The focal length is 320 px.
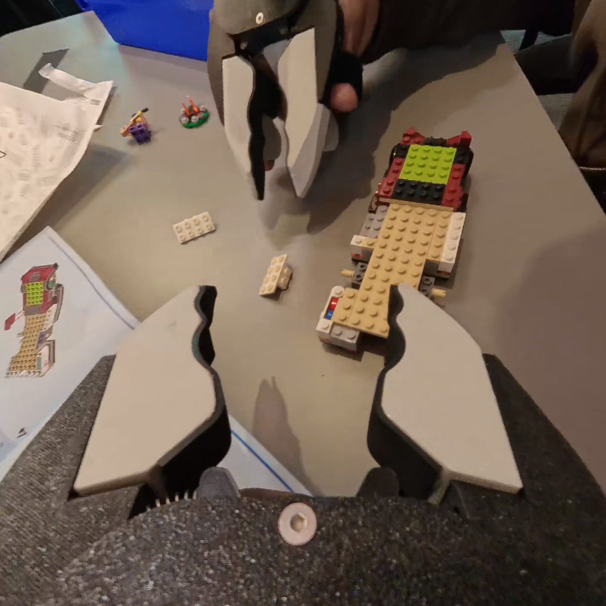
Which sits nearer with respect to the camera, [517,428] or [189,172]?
[517,428]

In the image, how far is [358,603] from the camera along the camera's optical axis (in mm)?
41

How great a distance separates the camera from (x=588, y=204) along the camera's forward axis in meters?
0.216

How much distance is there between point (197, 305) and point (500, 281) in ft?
0.616

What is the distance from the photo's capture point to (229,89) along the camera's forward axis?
221 mm

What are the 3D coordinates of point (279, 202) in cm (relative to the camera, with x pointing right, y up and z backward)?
(-2.1, 8.5, -26.9)

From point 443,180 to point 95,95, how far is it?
0.434 m

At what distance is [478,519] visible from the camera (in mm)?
53

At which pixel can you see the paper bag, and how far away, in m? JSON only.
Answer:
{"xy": [4, 159], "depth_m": 0.335}

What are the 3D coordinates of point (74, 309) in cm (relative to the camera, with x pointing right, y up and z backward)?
(-17.2, -0.5, -23.6)

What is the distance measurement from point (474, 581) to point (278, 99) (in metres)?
0.288

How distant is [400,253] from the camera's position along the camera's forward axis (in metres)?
0.200

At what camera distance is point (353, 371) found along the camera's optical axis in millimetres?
193

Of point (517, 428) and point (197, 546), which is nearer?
point (197, 546)

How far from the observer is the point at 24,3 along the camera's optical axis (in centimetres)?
164.1

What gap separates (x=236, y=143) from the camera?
0.741ft

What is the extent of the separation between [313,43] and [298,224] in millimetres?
112

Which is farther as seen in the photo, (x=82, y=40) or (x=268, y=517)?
(x=82, y=40)
